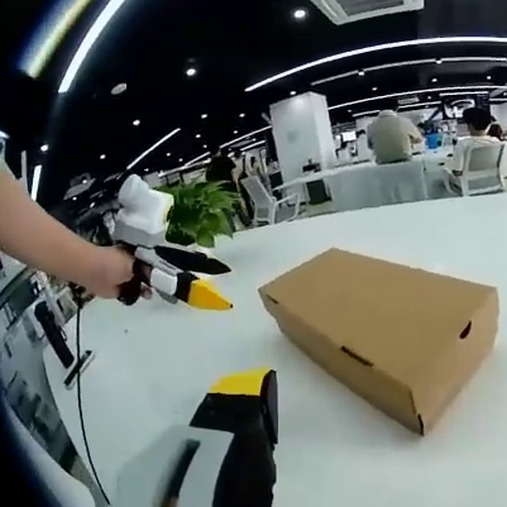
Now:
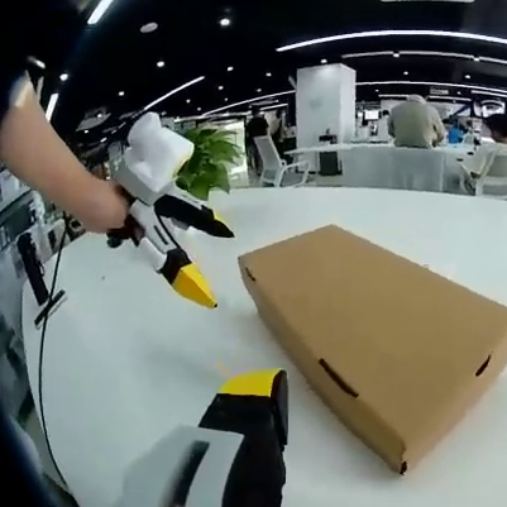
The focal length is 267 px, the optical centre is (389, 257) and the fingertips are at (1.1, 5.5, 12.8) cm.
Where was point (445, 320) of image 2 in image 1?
[434, 303]
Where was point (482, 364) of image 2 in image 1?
[464, 329]
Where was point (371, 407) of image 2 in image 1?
[383, 371]
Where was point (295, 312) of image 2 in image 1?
[317, 320]
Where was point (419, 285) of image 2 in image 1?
[412, 282]
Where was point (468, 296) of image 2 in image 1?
[452, 282]
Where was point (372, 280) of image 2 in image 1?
[373, 285]
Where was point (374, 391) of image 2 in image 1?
[386, 359]
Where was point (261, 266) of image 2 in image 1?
[279, 290]
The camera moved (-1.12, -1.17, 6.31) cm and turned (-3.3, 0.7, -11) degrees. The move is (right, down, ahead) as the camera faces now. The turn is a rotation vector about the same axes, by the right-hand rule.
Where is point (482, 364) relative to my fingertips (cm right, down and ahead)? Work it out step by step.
Same point in image 1: (464, 329)
Lens distortion: too large to triangulate
Depth ≈ 16.8 cm
Right of the camera ≈ 6.5 cm
Down from the camera ≈ 7.5 cm
Offset = (right, down, depth) − fingertips = (6.5, 7.5, 16.8) − (1.1, 5.5, 12.8) = (5.4, 2.0, 4.0) cm
Between the fingers? no
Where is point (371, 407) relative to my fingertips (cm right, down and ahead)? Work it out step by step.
Same point in image 1: (383, 371)
Lens distortion: too large to triangulate
Depth ≈ 13.7 cm
Right of the camera ≈ -1.1 cm
Down from the camera ≈ 8.7 cm
Offset = (right, down, depth) − fingertips = (-1.1, 8.7, 13.7) − (1.1, 5.5, 12.8) = (-2.2, 3.2, 0.9) cm
Between the fingers? no
